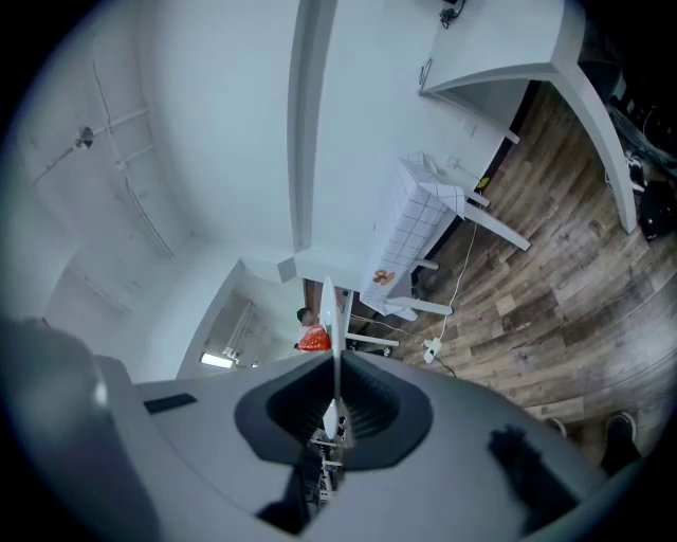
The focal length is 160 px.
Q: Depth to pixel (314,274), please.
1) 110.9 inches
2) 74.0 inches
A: 2
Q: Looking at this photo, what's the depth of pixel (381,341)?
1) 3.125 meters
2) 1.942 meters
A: 2
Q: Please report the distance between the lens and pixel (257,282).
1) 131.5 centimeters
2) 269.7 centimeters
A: 2
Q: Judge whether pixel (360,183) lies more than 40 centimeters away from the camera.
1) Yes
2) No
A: 1
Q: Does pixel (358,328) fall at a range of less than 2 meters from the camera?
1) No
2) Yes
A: 1
